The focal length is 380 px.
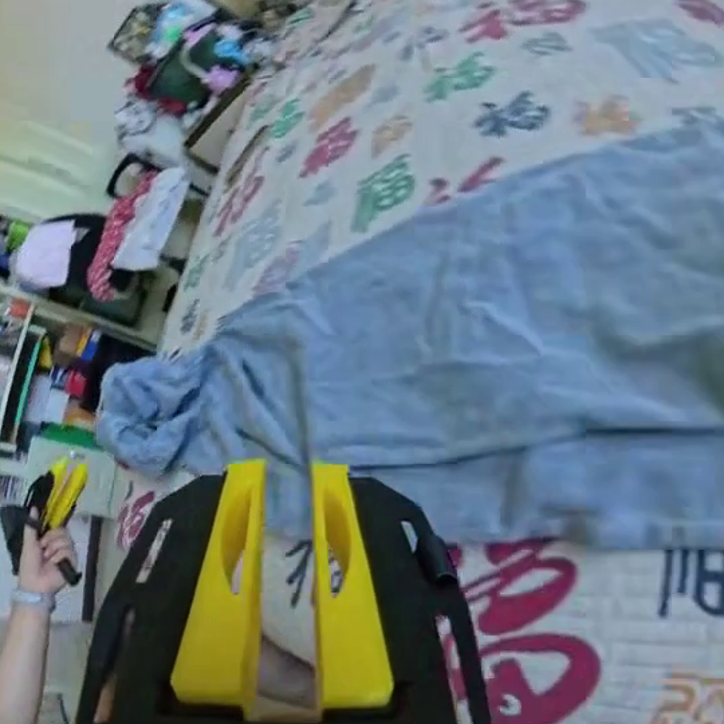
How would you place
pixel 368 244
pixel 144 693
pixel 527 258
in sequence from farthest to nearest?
pixel 368 244, pixel 527 258, pixel 144 693

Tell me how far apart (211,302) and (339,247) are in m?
0.35

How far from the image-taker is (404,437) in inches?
10.74

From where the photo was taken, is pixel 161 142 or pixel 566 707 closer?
pixel 566 707

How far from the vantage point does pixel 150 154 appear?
1785 mm

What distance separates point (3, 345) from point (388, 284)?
2619 millimetres

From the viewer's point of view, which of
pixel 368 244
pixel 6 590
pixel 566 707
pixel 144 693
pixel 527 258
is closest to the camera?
pixel 144 693

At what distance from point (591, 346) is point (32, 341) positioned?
105.56 inches

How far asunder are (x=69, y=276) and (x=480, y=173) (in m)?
1.83

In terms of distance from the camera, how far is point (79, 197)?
80.95 inches

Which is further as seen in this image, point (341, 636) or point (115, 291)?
point (115, 291)

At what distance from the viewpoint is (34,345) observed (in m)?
1.80

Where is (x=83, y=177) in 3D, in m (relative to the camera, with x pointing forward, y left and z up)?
(2.100, 1.806, 1.461)

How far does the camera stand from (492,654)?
0.580 feet

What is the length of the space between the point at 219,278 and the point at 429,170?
0.46m

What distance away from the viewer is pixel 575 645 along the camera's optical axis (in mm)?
156

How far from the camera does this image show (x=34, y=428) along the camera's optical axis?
5.818 feet

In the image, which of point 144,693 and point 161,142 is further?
point 161,142

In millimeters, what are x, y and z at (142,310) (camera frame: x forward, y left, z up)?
(2299, 1442, 425)

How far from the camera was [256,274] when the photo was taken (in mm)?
578

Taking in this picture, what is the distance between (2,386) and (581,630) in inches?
103.34

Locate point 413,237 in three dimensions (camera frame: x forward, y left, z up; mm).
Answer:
(365, -51, 120)

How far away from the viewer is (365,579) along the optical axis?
0.232 ft
